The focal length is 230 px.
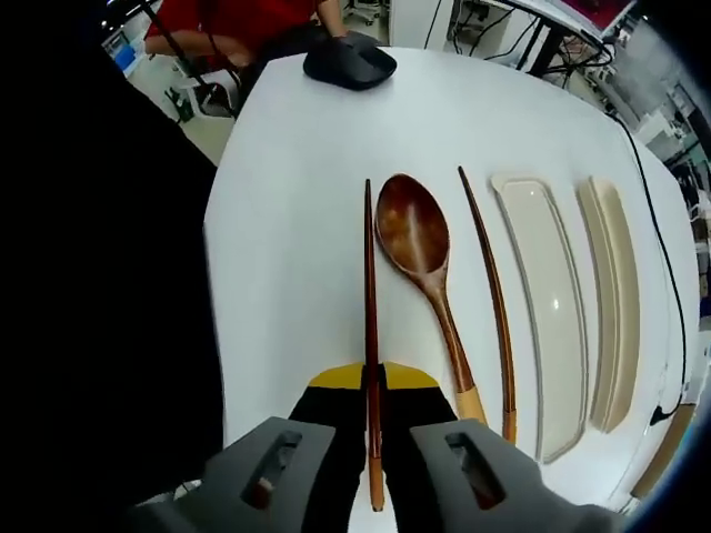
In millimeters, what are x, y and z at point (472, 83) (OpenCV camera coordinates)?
(110, -185, 177)

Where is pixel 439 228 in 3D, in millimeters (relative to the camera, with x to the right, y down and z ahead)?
(41, -18, 130)

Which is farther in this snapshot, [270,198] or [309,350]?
[270,198]

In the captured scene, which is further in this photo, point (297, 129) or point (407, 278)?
point (297, 129)

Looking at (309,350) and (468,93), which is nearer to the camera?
(309,350)

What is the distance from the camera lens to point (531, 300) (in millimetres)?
127

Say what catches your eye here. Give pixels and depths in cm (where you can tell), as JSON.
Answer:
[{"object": "beige oblong case", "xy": [617, 294]}, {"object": "dark wooden chopstick", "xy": [370, 322], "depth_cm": 12.7}]

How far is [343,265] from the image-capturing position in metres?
0.137

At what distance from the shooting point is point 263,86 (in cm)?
18.5

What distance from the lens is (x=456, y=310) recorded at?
12.9 centimetres

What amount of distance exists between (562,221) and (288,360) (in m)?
0.223

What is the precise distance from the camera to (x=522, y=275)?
0.132 meters

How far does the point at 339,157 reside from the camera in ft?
0.509

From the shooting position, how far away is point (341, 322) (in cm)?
13.0

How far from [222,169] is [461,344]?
0.718ft

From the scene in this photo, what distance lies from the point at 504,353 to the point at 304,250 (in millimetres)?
141

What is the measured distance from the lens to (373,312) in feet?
0.420
